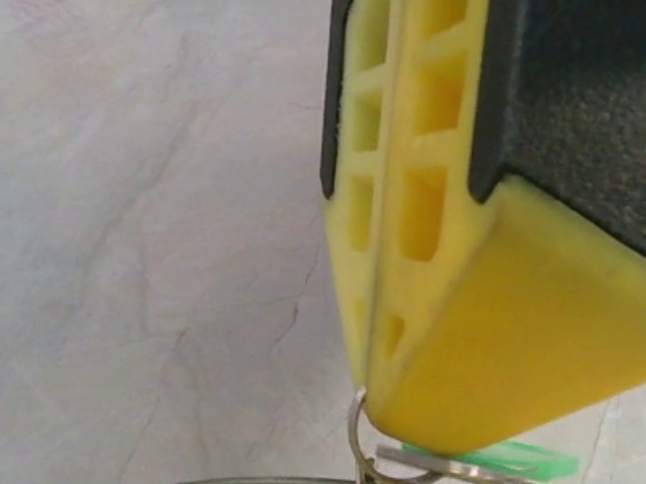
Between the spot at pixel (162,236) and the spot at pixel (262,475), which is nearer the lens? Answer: The spot at pixel (262,475)
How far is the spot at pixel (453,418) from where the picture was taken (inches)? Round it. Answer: Approx. 3 inches
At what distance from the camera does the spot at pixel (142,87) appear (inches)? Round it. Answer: Approx. 18 inches
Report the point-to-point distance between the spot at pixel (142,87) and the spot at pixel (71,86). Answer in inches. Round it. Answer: Approx. 2 inches
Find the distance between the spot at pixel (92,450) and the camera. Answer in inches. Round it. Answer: Approx. 10 inches
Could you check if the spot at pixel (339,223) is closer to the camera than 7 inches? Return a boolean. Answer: True
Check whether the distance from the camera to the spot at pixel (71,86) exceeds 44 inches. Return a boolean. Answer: False
